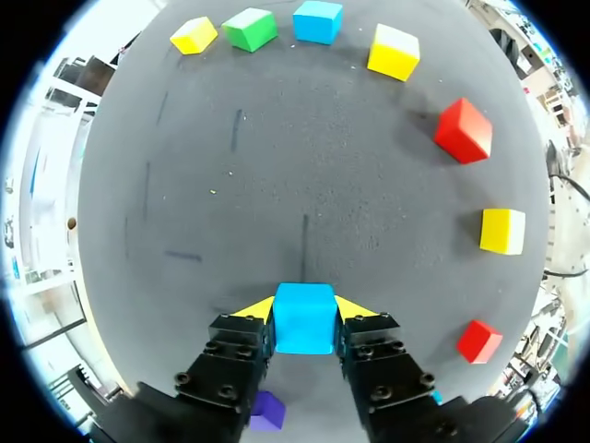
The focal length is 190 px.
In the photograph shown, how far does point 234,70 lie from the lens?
0.357ft

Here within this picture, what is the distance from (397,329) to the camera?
0.216 ft

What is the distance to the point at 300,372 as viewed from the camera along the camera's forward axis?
0.385 feet

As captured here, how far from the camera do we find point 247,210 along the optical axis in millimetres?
113

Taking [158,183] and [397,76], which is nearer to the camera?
[397,76]

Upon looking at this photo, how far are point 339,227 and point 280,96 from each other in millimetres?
94

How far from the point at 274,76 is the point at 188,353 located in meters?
0.239

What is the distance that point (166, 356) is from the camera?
12.8cm

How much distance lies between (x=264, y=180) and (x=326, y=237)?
5.0 centimetres

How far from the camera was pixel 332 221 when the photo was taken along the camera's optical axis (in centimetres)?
11.0

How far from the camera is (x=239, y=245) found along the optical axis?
4.52 inches

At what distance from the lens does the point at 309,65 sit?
105mm

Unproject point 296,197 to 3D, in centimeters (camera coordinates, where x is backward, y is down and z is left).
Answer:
(-11.1, -1.6, 0.4)

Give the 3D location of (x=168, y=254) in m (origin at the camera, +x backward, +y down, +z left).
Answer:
(-0.120, 0.022, 0.102)

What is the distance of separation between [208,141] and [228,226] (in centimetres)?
6.1

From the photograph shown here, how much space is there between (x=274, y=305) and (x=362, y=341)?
4.4 centimetres

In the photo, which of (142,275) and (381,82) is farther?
(142,275)

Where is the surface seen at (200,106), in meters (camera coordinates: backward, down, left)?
(-0.112, -0.091, 0.079)

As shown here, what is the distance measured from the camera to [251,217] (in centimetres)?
11.3

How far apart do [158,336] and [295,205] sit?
0.184 metres
